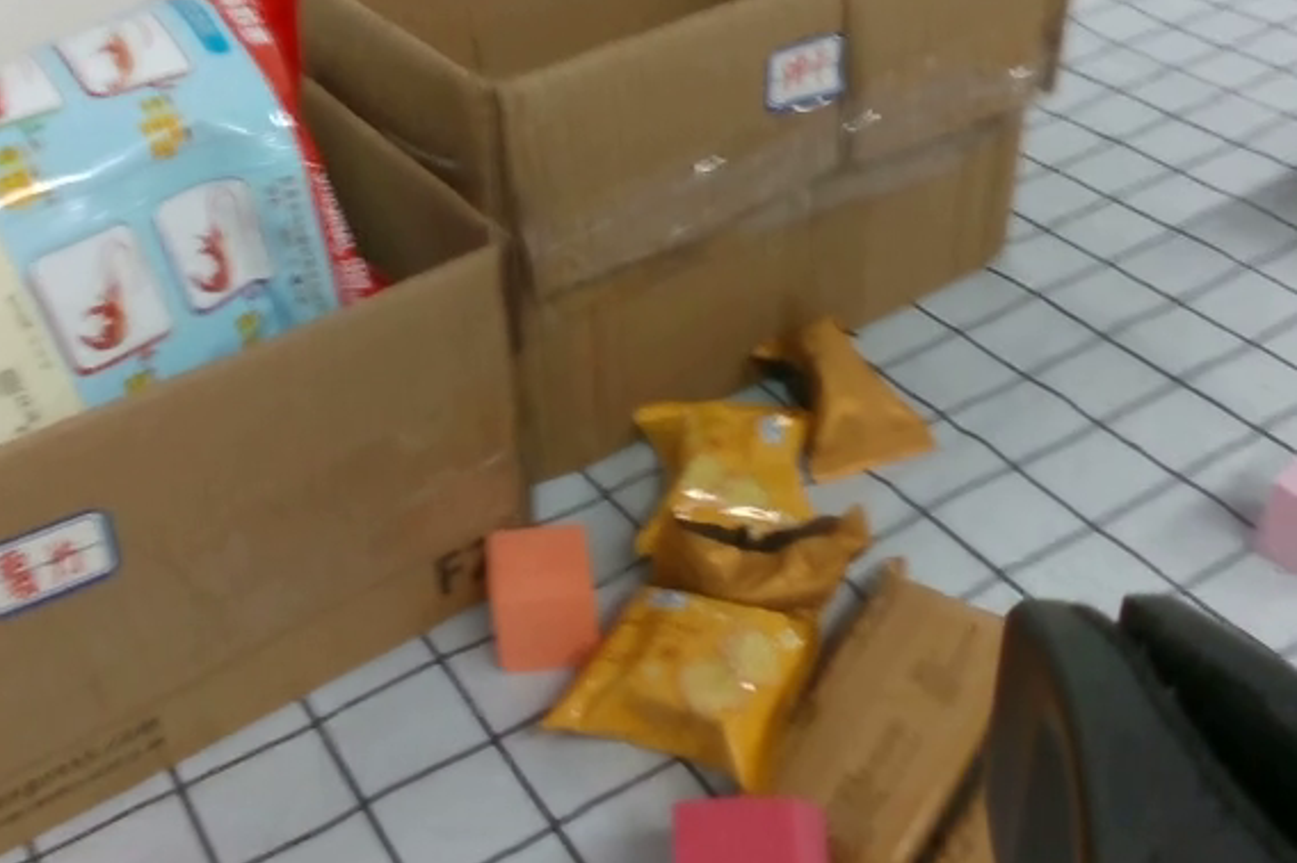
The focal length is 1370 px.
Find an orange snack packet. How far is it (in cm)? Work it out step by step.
Location: (695, 676)
Opposite edges: (599, 651), (789, 709)
Size in the image = sqrt((789 - 599)^2 + (709 - 651)^2) = 199 px
Physical size: about 6.9 cm
Distance = focal length * physical size / size in the image = 1370 * 6.9 / 199 = 47.5 cm
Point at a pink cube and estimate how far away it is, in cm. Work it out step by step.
Location: (727, 836)
Opposite edges: (674, 839), (827, 839)
Size in the image = 827 - 674 = 153 px
Physical size: about 4.5 cm
Distance = focal length * physical size / size in the image = 1370 * 4.5 / 153 = 40.3 cm
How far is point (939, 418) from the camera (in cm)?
59.1
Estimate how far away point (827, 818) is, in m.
0.420
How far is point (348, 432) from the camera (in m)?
0.439
